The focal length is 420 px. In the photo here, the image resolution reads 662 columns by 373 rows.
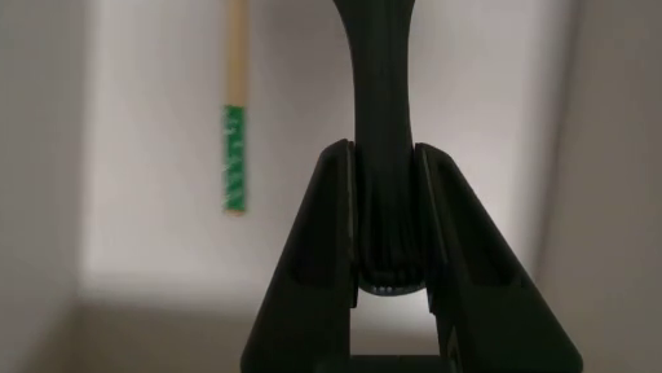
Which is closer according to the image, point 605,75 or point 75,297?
point 605,75

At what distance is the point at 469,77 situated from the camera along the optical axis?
301 millimetres

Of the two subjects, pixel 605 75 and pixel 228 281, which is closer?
pixel 605 75

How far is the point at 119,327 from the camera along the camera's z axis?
0.335 metres

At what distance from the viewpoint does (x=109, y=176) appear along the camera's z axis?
1.017 ft

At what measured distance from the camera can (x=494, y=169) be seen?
30.9 centimetres

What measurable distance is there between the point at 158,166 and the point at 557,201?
286mm

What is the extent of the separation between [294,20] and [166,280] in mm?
216

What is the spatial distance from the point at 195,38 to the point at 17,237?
16.6 centimetres

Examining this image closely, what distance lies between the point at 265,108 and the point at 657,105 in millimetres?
235

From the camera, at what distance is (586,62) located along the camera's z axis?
0.836ft

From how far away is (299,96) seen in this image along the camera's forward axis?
303mm

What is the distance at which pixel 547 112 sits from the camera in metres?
0.293

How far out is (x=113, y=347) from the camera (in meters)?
0.339

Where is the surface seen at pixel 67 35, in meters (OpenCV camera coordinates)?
(-0.167, -0.096, 0.269)

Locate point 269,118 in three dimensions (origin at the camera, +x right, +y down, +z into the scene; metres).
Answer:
(-0.044, -0.050, 0.305)
